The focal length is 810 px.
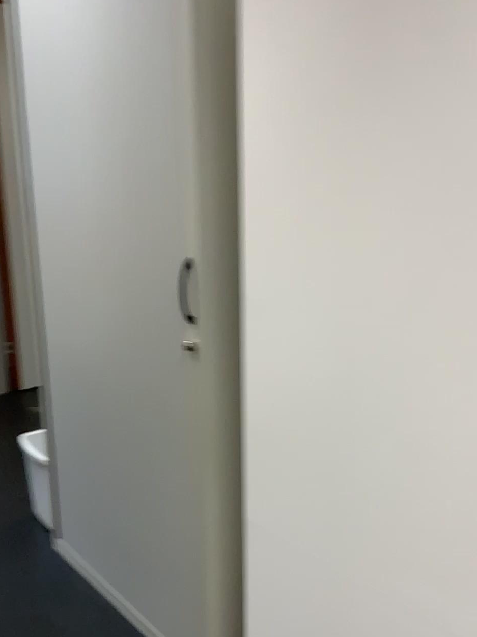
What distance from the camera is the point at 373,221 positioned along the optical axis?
141 cm

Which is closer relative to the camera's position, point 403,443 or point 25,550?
point 403,443

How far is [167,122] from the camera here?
6.02 feet

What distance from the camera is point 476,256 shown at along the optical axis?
4.15ft

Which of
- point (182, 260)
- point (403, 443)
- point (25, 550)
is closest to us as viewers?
point (403, 443)

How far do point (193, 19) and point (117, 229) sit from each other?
55 centimetres

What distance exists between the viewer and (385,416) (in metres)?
1.46

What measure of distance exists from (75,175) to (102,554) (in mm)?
1135

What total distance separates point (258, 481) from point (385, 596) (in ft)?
1.27

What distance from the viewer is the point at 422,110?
4.27 feet

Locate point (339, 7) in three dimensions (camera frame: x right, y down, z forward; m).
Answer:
(0.17, -0.52, 1.40)

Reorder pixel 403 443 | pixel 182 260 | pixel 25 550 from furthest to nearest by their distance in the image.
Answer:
1. pixel 25 550
2. pixel 182 260
3. pixel 403 443

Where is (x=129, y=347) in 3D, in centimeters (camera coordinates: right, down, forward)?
(-28, 8, 210)

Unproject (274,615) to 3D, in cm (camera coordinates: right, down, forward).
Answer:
(8, 67, 181)

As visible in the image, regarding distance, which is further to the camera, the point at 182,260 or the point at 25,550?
the point at 25,550

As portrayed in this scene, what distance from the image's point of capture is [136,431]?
2.15 m

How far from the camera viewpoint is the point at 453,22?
4.05 ft

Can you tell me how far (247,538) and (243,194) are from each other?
775 millimetres

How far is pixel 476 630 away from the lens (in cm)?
137

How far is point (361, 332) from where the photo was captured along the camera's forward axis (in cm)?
147

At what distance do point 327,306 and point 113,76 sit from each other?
84 centimetres

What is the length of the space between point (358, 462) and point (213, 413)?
0.48 m
